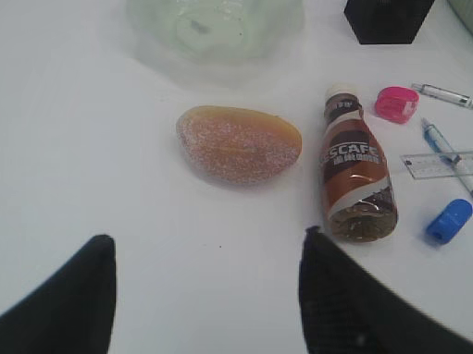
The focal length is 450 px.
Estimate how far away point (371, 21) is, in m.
0.560
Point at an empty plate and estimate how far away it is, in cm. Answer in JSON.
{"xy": [212, 0], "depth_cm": 60.7}
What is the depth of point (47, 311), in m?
0.081
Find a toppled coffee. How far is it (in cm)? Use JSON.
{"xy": [354, 172], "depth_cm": 38.2}
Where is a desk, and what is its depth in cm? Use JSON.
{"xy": [24, 124], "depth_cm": 45.7}
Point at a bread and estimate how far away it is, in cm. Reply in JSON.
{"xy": [239, 143], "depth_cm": 38.9}
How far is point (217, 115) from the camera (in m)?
0.408
